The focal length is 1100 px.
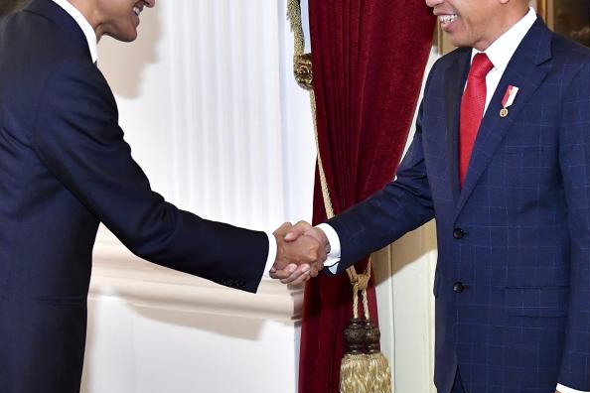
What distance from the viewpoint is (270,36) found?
3747 millimetres

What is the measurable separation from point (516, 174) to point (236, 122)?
1.45 metres

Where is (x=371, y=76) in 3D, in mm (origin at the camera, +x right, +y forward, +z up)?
(249, 3538, 387)

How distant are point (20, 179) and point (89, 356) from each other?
193 cm

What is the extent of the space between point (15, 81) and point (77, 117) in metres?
0.17

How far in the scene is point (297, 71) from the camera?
3.69 metres

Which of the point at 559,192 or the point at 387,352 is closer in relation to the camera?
the point at 559,192

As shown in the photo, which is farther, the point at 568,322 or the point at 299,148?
the point at 299,148

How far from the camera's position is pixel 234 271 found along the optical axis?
298 cm

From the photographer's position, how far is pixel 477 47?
2786 mm

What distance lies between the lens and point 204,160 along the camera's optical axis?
3.95 m

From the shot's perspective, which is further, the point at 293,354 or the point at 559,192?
the point at 293,354

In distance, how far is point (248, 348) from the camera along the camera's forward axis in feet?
12.8

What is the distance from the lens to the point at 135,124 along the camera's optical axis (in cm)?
419

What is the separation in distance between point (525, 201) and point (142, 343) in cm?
199

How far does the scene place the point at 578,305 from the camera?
2.52m

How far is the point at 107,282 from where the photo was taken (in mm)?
4213

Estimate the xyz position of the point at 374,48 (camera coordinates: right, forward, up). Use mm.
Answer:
(258, 3527, 479)

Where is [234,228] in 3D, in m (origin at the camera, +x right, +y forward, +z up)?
(-0.17, 3.03, -0.09)

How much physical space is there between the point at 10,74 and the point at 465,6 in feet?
3.68

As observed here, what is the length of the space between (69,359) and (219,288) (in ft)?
4.09
